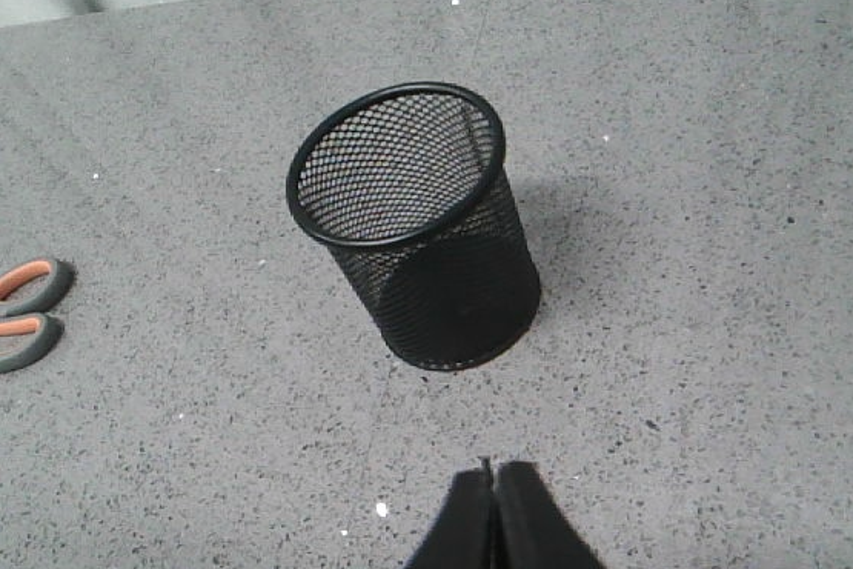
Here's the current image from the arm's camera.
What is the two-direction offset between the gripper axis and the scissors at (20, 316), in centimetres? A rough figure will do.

27 to the left and 8 down

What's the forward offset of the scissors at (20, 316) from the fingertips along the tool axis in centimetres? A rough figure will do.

31

